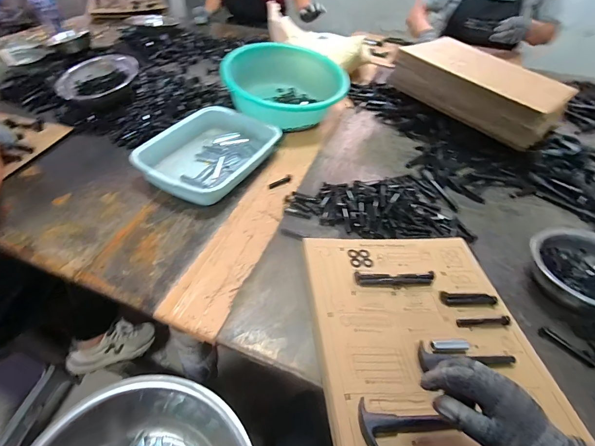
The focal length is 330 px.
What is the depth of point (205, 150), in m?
0.762
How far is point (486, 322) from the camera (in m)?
0.489
